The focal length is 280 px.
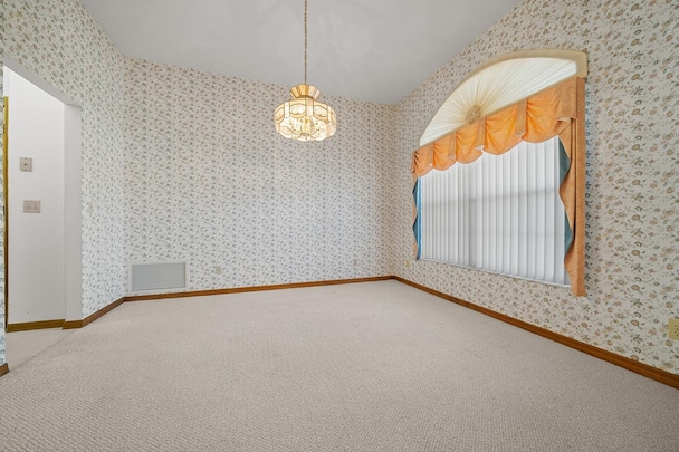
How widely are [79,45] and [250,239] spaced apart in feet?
8.27

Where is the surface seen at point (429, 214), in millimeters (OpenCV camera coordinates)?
(1275, -153, 3959)

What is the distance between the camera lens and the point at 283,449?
112 cm

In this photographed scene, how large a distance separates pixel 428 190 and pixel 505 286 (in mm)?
1725

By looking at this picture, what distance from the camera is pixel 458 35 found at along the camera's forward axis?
2.95 m

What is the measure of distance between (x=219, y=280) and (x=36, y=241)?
1.77m

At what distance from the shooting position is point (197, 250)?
367cm

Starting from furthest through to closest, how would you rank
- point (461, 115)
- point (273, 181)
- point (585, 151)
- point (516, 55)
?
point (273, 181) → point (461, 115) → point (516, 55) → point (585, 151)

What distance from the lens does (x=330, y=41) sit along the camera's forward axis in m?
3.07

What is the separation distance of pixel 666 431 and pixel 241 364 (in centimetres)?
216

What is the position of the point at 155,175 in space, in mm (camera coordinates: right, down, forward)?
(-2296, -625, 3516)

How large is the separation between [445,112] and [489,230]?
62.4 inches

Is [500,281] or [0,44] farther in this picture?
[500,281]

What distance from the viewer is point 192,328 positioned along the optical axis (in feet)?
8.12

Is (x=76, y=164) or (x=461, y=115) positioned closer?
(x=76, y=164)

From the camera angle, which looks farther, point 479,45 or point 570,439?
point 479,45

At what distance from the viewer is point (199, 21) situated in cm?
279

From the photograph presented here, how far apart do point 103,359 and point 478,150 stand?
3654 mm

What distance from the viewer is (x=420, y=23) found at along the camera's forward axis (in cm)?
281

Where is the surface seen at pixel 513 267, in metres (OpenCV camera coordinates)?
(1.67, 0.40, 2.68)

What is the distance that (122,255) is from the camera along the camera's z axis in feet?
11.0

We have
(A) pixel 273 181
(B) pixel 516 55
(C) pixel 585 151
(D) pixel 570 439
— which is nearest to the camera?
(D) pixel 570 439

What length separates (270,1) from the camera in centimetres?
254
